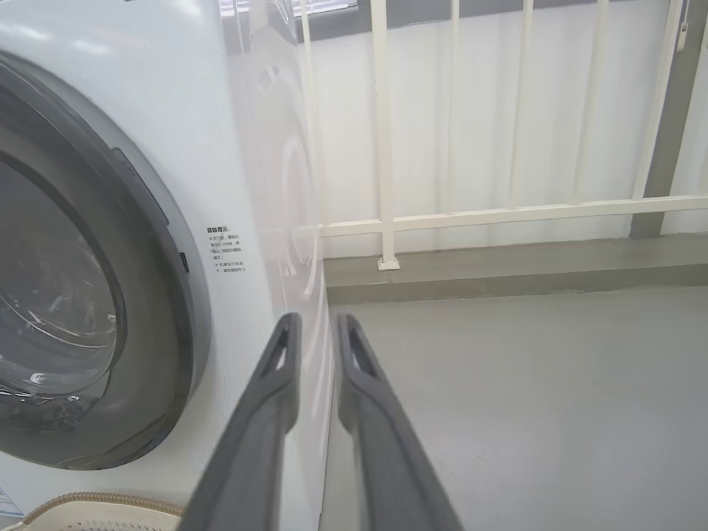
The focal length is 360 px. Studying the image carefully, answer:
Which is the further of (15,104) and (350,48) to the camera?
(350,48)

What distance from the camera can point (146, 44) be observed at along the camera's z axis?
0.27 metres

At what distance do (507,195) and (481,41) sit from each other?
0.46 m

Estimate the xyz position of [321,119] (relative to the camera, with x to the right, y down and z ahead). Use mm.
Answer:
(-108, -468, 1204)

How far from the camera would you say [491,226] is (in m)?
1.40

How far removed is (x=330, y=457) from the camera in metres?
0.64

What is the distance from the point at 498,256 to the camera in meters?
1.33

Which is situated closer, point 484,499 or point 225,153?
point 225,153

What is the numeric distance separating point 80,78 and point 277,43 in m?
0.21

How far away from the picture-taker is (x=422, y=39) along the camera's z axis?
1140mm

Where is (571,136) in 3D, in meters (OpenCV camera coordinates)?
(0.644, -0.382, 1.190)

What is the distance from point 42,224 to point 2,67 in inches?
7.22

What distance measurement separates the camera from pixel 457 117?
1210 millimetres

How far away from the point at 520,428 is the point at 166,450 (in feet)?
2.06

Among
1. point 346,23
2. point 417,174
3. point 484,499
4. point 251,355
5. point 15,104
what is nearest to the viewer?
point 15,104

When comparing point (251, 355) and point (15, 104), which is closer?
point (15, 104)

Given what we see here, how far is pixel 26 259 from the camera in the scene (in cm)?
38.0

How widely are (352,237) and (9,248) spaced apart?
1065mm

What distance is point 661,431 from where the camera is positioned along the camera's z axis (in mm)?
680

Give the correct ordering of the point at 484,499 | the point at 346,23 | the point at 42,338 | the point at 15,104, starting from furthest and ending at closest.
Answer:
the point at 346,23
the point at 484,499
the point at 42,338
the point at 15,104

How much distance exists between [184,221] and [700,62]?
1423 mm

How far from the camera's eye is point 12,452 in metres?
0.39

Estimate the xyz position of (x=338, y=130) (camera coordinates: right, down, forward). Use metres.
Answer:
(-0.054, -0.434, 1.213)
